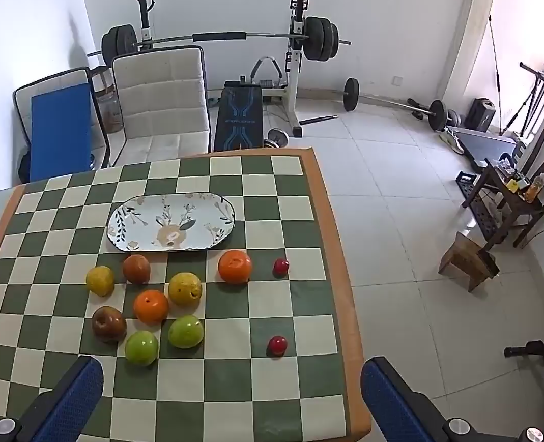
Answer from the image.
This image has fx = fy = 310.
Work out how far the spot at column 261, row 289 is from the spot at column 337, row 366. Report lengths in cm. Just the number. 19.9
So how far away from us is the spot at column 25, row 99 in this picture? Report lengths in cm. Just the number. 102.6
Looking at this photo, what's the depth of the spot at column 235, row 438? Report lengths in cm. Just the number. 39.7
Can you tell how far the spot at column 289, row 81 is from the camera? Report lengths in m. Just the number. 2.145
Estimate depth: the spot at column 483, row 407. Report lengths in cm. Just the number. 104.8
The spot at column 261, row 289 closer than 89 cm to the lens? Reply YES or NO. YES.
